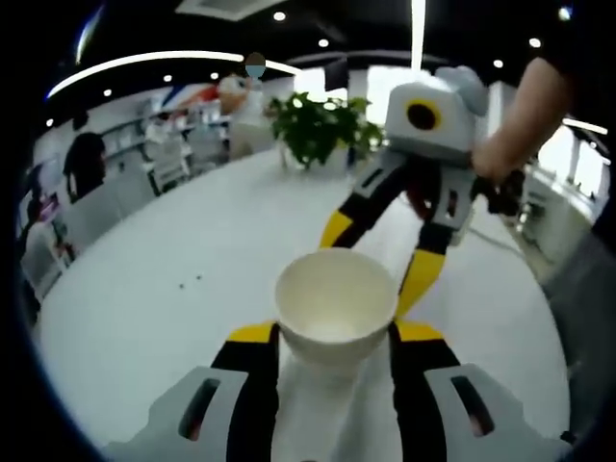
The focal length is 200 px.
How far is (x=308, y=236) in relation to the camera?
377 millimetres

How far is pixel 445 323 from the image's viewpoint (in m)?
0.209

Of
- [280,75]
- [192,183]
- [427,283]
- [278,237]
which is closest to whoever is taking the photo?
[427,283]

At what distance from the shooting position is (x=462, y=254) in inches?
12.71

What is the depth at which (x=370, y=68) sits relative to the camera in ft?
12.517

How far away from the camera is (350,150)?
72.8 cm

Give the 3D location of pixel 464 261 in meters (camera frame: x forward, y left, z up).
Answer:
(0.306, -0.244, -0.044)

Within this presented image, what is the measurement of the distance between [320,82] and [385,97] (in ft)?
5.946

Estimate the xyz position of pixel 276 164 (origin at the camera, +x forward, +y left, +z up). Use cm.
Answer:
(87.8, 23.5, 33.2)

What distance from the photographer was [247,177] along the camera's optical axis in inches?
28.25

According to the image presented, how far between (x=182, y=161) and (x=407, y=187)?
2916 mm

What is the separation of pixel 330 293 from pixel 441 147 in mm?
136

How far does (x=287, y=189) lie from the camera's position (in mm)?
592

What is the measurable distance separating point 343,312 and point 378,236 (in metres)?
0.259

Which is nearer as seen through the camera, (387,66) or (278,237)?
(278,237)

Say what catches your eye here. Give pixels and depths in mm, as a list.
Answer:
- white paper cup [336,298]: 140 mm
- potted plant [322,125]: 556 mm
- large white round table [163,290]: 245 mm

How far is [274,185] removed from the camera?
0.624 metres

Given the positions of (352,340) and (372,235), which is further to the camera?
(372,235)
